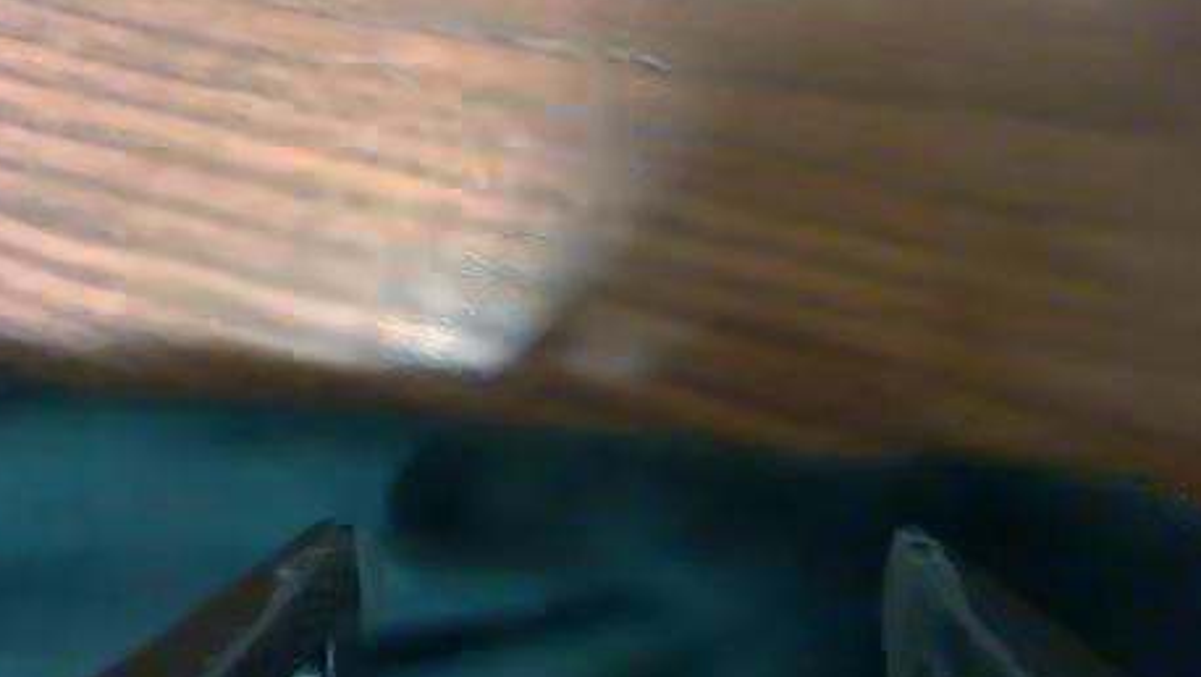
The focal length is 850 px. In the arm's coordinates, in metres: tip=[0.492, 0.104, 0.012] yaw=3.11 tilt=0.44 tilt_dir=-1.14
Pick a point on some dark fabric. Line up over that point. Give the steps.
Dark fabric: at (625, 596)
Going straight down, the gripper lands at: (650, 536)
Gap right in the image ≈ -0.003 m
Gap up in the image ≈ -0.009 m
Image right, in the arm's axes = (cos(yaw), sin(yaw)) = (cos(3.11), sin(3.11)) = (-1.000, 0.032)
Image up, in the arm's axes = (-sin(yaw), cos(yaw)) = (-0.032, -1.000)
Move = gap right × image right + gap up × image up = -0.003 × (-1.000, 0.032) + (-0.009) × (-0.032, -1.000) = (0.003, 0.009) m
Target = tip + move = (0.492, 0.104) + (0.003, 0.009) = (0.495, 0.113) m
Distance to move = √(0.003² + 0.009²) = 0.009 m
Lined up already (within 0.02 m)? 0.009 < 0.02, so yes
